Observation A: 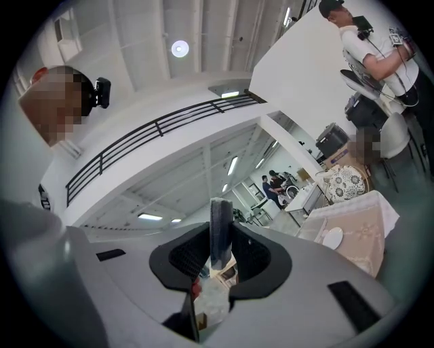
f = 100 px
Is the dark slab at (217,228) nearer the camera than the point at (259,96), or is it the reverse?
the dark slab at (217,228)
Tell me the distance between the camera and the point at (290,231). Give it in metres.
approx. 2.19 metres
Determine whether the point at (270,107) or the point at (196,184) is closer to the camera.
the point at (270,107)
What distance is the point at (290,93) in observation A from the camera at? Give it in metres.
approx. 1.80 metres
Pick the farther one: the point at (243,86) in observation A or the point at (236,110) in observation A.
the point at (243,86) in observation A
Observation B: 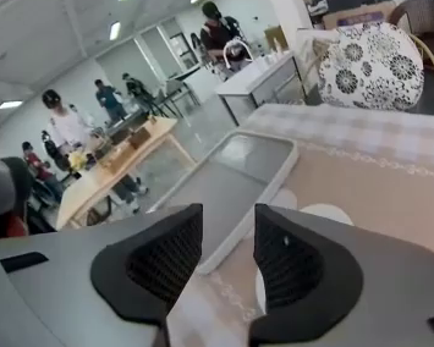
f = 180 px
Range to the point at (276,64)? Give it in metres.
approx. 1.21 metres
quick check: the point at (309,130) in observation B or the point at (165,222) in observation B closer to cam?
the point at (165,222) in observation B
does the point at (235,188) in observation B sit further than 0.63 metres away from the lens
no
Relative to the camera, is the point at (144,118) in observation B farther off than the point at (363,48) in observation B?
yes
